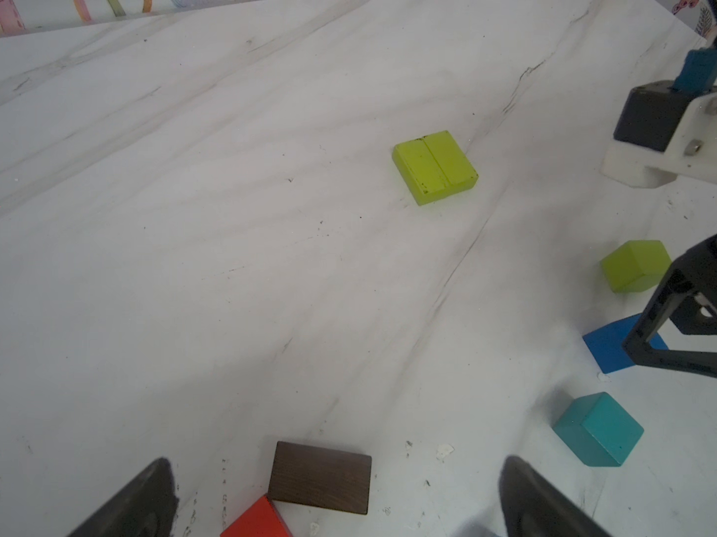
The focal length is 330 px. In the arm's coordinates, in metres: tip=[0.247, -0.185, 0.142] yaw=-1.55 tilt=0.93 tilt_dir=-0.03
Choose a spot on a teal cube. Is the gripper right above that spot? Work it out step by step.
Teal cube: at (602, 433)
Where the gripper would land: (322, 474)
Error right in the picture ≈ 0.172 m
Error up in the picture ≈ 0.018 m
Picture right, in the arm's axes = (cos(yaw), sin(yaw)) = (cos(-1.55), sin(-1.55)) = (0.021, -1.000)
Picture up, in the arm's axes = (-sin(yaw), cos(yaw)) = (1.000, 0.021)
Move = error right × picture right + error up × picture up = 0.172 × (0.021, -1.000) + 0.018 × (1.000, 0.021) = (0.022, -0.172) m
New position = tip + move = (0.247, -0.185) + (0.022, -0.172) = (0.269, -0.357) m
Distance to move = √(0.022² + (-0.172)²) = 0.173 m
Lined up (within 0.02 m)? 0.173 ≥ 0.02, so no
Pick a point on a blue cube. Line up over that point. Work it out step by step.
Blue cube: at (605, 340)
Where the gripper would land: (322, 474)
Error right in the picture ≈ 0.209 m
Error up in the picture ≈ 0.080 m
Picture right, in the arm's axes = (cos(yaw), sin(yaw)) = (cos(-1.55), sin(-1.55)) = (0.021, -1.000)
Picture up, in the arm's axes = (-sin(yaw), cos(yaw)) = (1.000, 0.021)
Move = error right × picture right + error up × picture up = 0.209 × (0.021, -1.000) + 0.080 × (1.000, 0.021) = (0.084, -0.207) m
New position = tip + move = (0.247, -0.185) + (0.084, -0.207) = (0.331, -0.392) m
Distance to move = √(0.084² + (-0.207)²) = 0.223 m
Already lined up (within 0.02 m)? 0.223 ≥ 0.02, so no
